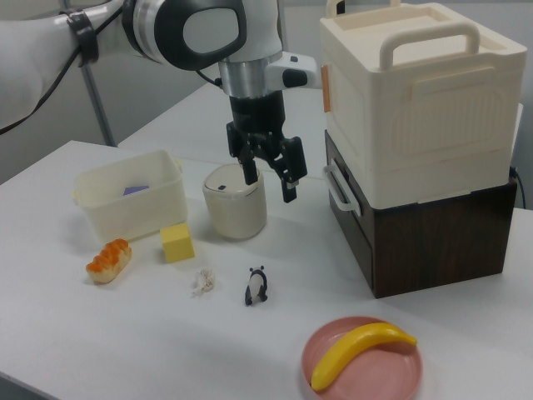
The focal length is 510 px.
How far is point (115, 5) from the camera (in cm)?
62.7
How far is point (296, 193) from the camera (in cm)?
74.2
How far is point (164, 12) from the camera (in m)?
0.55
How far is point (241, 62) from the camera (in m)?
0.64
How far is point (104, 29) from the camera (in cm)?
62.5
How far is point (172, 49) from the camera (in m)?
0.57
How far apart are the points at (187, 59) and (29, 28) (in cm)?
17.1
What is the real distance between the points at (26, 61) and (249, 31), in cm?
25.5
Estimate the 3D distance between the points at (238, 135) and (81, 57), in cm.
25.4
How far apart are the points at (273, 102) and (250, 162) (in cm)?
14.3
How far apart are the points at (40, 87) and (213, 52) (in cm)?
19.0
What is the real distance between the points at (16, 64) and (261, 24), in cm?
28.2
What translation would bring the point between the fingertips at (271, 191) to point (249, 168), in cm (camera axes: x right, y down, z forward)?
-3.4, -3.6, 1.3
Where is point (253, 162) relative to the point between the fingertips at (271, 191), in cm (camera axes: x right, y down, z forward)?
-2.8, -4.5, 1.5
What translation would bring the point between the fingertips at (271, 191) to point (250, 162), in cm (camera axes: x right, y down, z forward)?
-3.3, -4.5, 1.2
